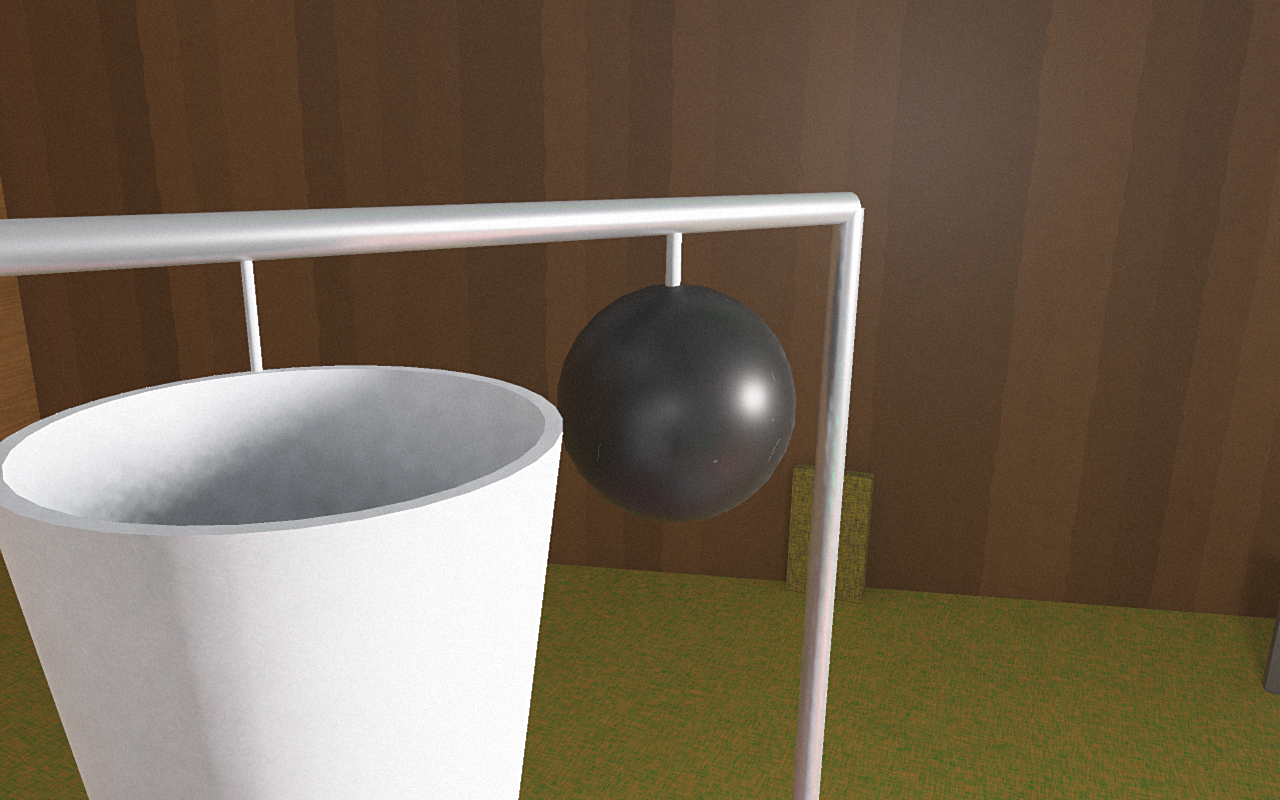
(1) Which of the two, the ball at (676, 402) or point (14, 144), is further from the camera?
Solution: Point (14, 144), I'd say.
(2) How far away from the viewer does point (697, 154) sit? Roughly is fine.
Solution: Roughly 2.62 meters.
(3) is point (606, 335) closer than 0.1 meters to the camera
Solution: no
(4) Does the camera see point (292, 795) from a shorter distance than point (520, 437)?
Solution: yes
